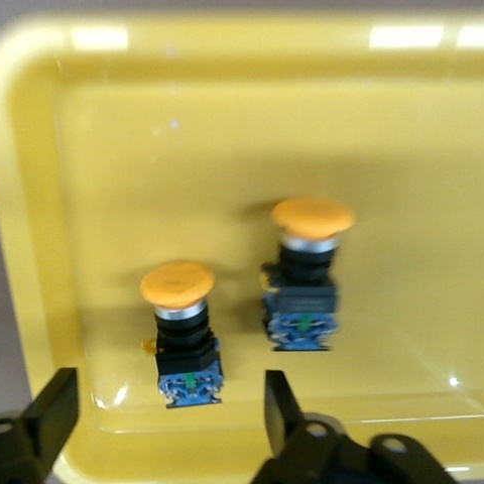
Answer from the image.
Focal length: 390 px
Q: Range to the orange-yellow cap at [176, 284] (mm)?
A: 198 millimeters.
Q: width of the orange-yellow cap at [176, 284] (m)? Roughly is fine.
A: 0.04 meters.
